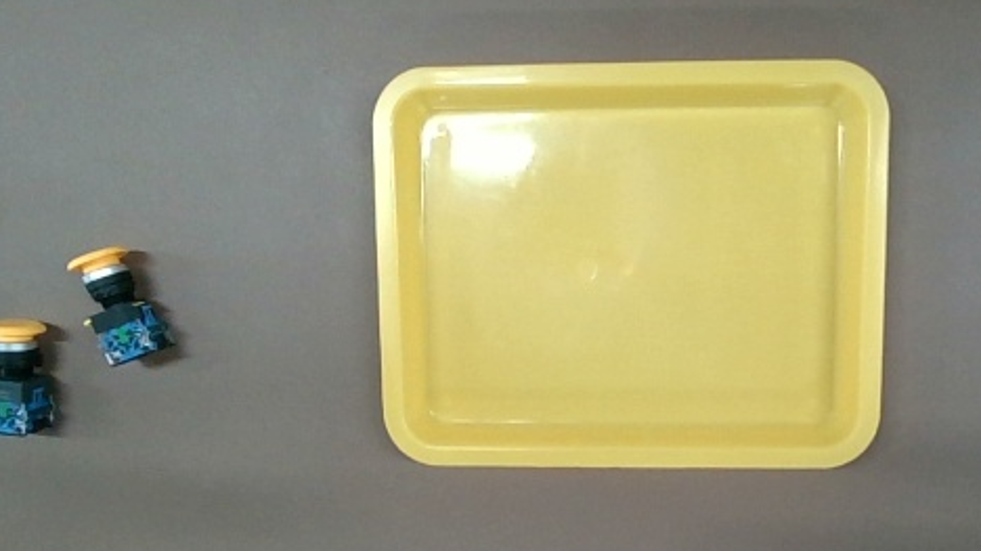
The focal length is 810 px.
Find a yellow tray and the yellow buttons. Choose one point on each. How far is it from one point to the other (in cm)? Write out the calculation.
Yellow tray: pixel (631, 260), depth ≈ 55.9 cm
Yellow buttons: pixel (13, 376), depth ≈ 56.7 cm
Gap across the image ≈ 44.3 cm
Depth gap = 56.7 - 55.9 = 0.8 cm
Total distance = √(gap across the image² + depth gap²) = √(44.3² + 0.8²) = 44.3 cm
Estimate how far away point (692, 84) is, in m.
0.526
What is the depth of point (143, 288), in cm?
58.2
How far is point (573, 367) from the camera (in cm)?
57.0
